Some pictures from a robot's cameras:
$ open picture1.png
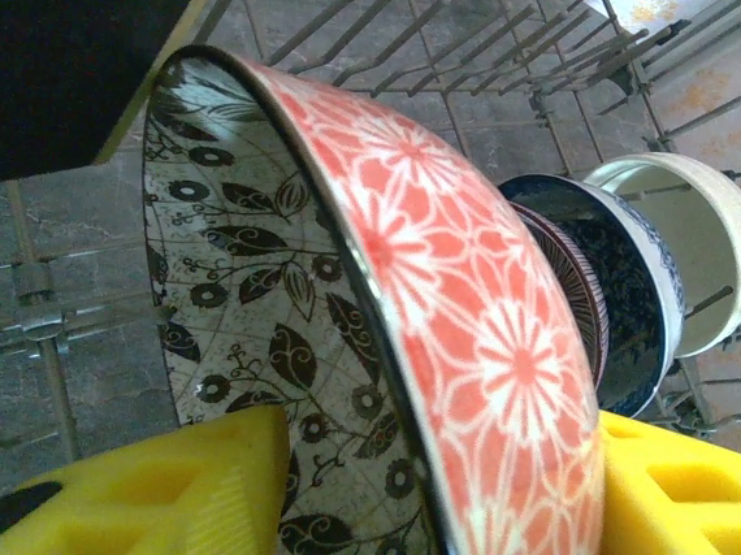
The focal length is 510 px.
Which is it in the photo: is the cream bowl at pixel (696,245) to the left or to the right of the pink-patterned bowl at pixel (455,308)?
right
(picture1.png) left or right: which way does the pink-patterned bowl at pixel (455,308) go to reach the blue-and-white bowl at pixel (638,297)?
right
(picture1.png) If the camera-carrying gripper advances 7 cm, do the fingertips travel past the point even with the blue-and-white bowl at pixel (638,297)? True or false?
False.
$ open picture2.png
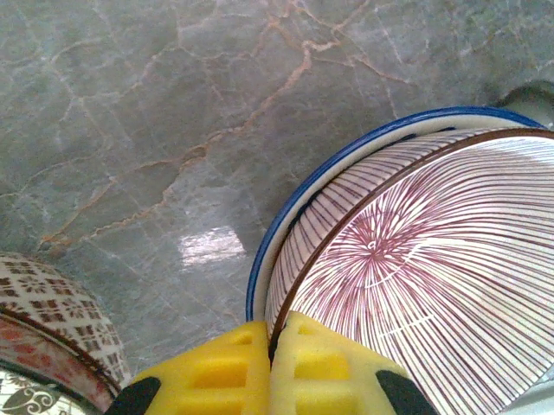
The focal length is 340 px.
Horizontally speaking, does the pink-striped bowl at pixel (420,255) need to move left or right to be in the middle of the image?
left
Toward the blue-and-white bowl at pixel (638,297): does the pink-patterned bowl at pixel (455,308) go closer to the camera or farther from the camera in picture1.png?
farther
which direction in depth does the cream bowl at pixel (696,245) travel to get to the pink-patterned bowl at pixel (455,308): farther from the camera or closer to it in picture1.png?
closer
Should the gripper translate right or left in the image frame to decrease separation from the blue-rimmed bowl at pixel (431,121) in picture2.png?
right
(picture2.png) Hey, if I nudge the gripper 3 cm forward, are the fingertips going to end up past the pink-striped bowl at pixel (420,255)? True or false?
False.
